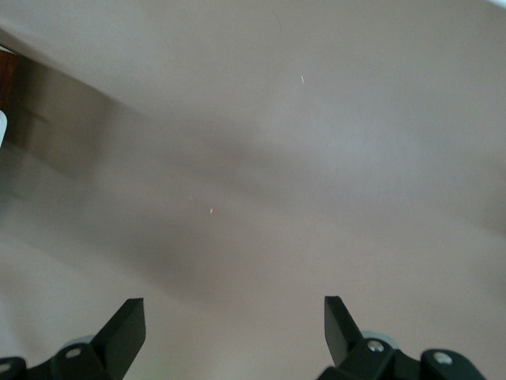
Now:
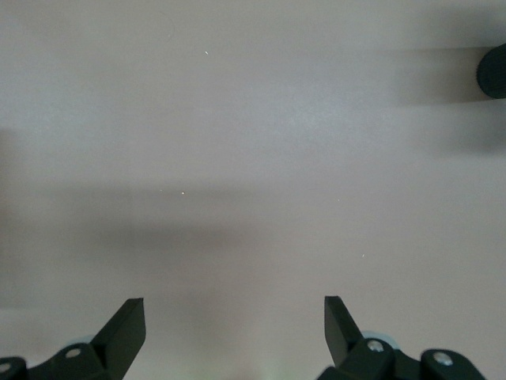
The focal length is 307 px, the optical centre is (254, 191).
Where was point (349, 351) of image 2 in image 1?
on the gripper
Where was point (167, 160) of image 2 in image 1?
[210, 170]
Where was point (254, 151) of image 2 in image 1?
[303, 203]
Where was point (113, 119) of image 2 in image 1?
[173, 104]
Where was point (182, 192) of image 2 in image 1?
[210, 209]
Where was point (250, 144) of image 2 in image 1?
[302, 194]
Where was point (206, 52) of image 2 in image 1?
[302, 79]
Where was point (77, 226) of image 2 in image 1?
[91, 193]
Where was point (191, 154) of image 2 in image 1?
[237, 176]
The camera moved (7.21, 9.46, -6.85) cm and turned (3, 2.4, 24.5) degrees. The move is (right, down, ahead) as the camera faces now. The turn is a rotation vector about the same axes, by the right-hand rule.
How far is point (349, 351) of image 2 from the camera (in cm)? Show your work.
Match in image 1: it moves with the camera, so can't triangulate
Depth ~ 11.5 cm
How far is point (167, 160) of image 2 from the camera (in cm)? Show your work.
Match in image 1: (210, 170)
Lens distortion: small
With the camera's turn undone = (210, 170) rotated by (-3, -2.4, -24.5) degrees = (196, 209)
Shift in y = 209 - 160 = 49 px
Pixels from centre = 209 - 191 = 18 px
Depth = (focal length * move down - pixels from centre * move ahead) / shift = (307 * 9.46 - 18 * (-6.85)) / 49 = (2904.22 - (-123.3)) / 49 = 3027.52 / 49 = 61.8 cm
